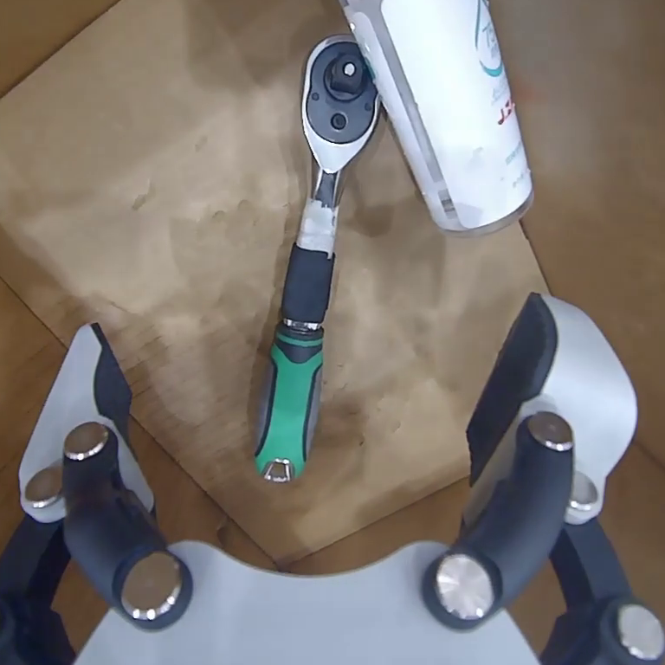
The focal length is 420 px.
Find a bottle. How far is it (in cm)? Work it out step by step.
Location: (415, 4)
Endpoints: (357, 41), (487, 3)
Size in pixels = √((487 - 357)² + (41 - 3)²) = 135 px
Physical size ≈ 3.8 cm
Distance = focal length × physical size / size in pixels = 420 × 3.8 / 135 = 11.8 cm
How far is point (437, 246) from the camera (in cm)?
19.7
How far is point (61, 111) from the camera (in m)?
0.17
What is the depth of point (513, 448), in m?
0.07
